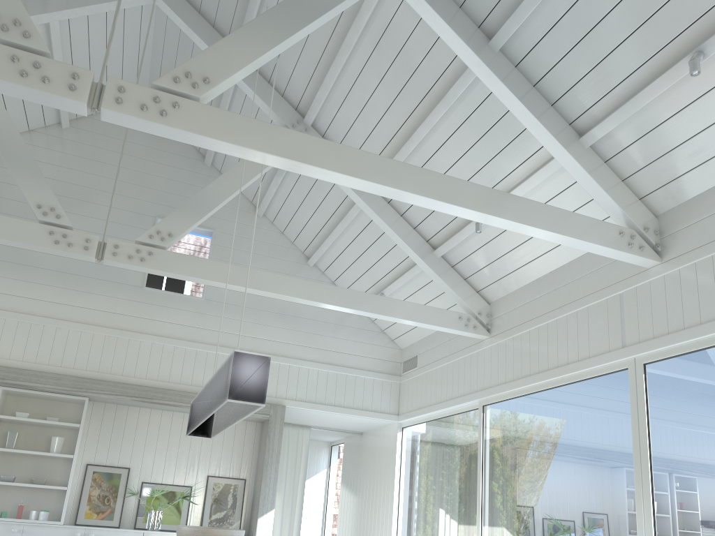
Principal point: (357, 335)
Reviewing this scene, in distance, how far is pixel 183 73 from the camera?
3.57 meters

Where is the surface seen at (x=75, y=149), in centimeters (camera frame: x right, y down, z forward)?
(-361, -238, 787)

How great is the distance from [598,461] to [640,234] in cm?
181

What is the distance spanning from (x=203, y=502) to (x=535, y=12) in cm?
640

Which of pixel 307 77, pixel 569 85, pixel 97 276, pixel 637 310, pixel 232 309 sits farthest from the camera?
pixel 232 309

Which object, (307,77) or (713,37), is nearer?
(713,37)

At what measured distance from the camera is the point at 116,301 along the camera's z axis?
25.0ft

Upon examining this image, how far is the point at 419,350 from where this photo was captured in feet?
27.4

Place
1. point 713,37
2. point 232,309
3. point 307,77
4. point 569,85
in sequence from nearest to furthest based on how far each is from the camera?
point 713,37 < point 569,85 < point 307,77 < point 232,309

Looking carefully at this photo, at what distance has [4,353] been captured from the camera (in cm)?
701

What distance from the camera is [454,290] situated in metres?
6.70

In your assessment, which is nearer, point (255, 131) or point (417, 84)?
point (255, 131)

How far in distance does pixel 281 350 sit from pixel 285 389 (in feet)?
1.77

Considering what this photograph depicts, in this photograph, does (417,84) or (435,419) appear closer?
(417,84)

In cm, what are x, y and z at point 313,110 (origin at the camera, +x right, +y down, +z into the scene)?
(-45, -230, 629)

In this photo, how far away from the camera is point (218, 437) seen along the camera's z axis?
8.00 metres

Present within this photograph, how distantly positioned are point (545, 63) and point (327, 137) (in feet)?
8.91

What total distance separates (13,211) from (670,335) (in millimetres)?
7223

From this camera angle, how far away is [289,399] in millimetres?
8110

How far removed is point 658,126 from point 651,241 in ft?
2.77

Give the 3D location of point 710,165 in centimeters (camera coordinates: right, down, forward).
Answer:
(242, -117, 423)

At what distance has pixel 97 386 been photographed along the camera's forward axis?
23.6ft

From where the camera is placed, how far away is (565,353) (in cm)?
551
